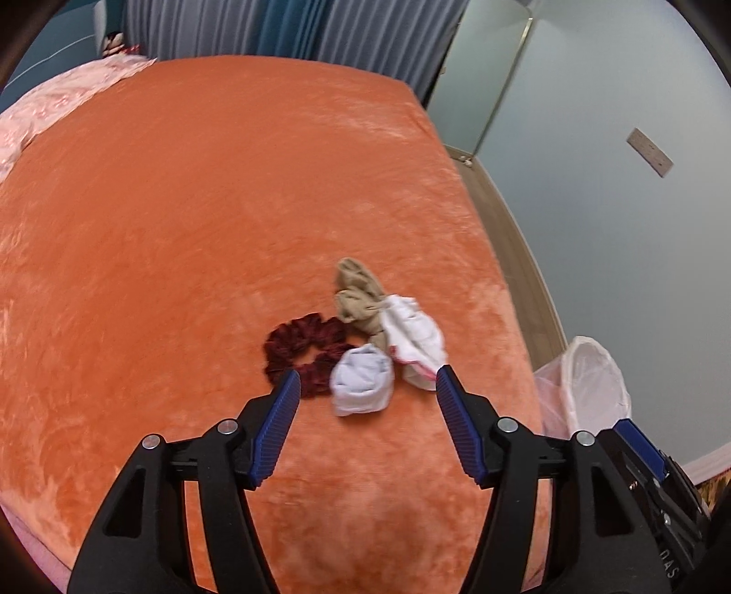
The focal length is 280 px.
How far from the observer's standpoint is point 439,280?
0.366 m

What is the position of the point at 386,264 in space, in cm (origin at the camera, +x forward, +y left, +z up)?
(35.6, -2.6, 4.1)

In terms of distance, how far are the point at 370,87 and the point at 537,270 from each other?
1148mm

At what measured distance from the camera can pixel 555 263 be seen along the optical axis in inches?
44.61

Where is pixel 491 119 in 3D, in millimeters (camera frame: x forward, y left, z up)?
(1619, -920, 1311)

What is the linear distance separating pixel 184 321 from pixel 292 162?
0.324 metres

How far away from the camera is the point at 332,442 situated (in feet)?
0.730

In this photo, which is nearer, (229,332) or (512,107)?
(229,332)

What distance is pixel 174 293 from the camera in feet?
0.827

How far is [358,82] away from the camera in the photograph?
0.873 metres

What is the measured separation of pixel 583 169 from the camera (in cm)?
93.1

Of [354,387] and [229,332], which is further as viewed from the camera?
[229,332]

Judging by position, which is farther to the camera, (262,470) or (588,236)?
(588,236)

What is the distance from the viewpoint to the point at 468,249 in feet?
1.387

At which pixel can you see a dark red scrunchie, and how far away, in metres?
(302, 352), 0.259 metres

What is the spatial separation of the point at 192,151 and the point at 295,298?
0.372 metres

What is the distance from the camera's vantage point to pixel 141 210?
29.3 centimetres

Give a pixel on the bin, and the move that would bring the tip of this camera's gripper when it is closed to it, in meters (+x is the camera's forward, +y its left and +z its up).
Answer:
(590, 384), offset (0.268, -0.434, -0.135)

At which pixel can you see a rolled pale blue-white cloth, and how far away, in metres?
(361, 386), 0.202 metres

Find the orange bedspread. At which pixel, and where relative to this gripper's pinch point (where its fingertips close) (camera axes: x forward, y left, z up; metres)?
[183,206], offset (0.187, 0.255, 0.162)

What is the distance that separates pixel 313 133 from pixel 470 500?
65.8cm
